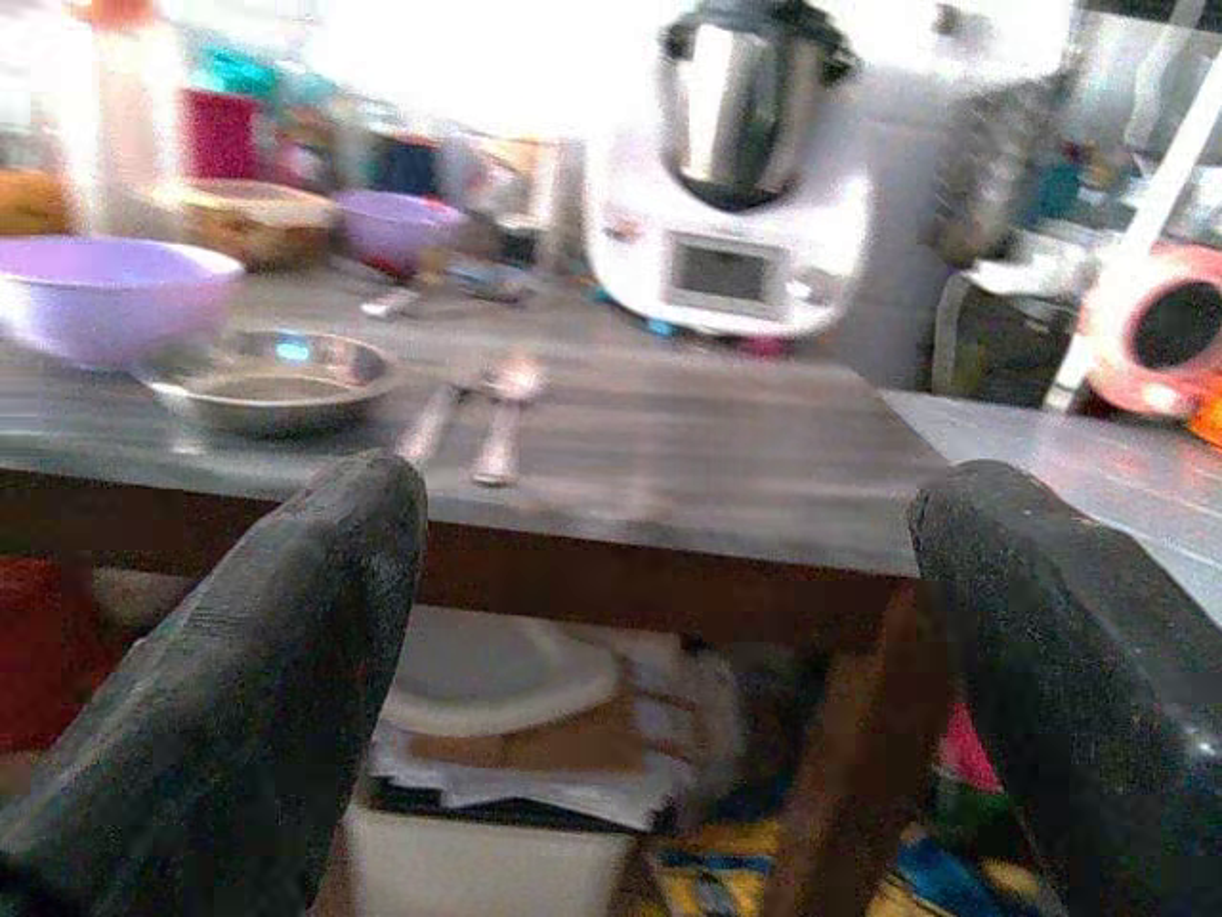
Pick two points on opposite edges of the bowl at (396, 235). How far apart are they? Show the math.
Actual size ≈ 11.3 cm
Endpoints: (341, 226), (449, 244)
Apparent size = √((449 - 341)² + (244 - 226)²) = 109 px
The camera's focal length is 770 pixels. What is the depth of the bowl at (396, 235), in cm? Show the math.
Depth = focal length · actual size / apparent size = 770 · 11.3 / 109 = 79.8 cm
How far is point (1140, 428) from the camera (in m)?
0.714
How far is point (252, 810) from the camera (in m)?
0.059
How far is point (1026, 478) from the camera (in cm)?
8.9
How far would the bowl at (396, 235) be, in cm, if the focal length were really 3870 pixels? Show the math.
Depth = focal length · actual size / apparent size = 3870 · 11.3 / 109 = 401.2 cm
